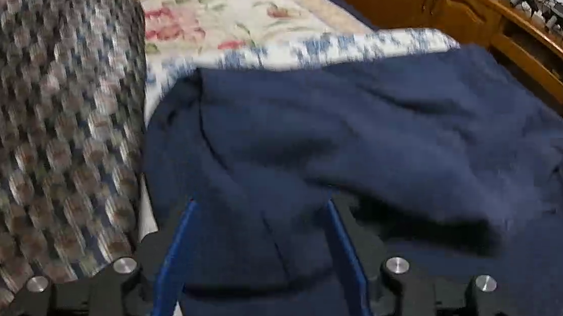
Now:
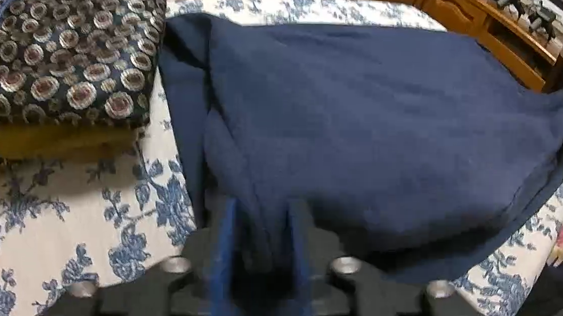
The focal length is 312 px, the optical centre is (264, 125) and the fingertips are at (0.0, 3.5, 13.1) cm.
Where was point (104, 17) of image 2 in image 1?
[60, 151]
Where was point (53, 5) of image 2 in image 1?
[0, 126]
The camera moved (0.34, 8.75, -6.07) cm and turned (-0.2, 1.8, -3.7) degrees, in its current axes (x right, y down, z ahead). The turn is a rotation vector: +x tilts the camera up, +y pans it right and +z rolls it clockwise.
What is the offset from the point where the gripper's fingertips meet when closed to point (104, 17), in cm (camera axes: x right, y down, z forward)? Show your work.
In image 1: (60, 151)
Lens distortion: too large to triangulate
Depth ≈ 20.4 cm
Right of the camera ≈ -12.0 cm
Down from the camera ≈ -8.2 cm
Offset = (right, down, depth) − fingertips = (-12.0, -8.2, 20.4) − (0.0, 3.5, 13.1) = (-12.0, -11.7, 7.3) cm
Between the fingers? no
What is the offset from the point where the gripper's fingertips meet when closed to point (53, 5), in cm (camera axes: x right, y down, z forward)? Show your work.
In image 1: (0, 126)
Lens distortion: too large to triangulate
Depth ≈ 20.0 cm
Right of the camera ≈ -17.3 cm
Down from the camera ≈ -9.9 cm
Offset = (right, down, depth) − fingertips = (-17.3, -9.9, 20.0) − (0.0, 3.5, 13.1) = (-17.3, -13.4, 6.9) cm
Between the fingers? no
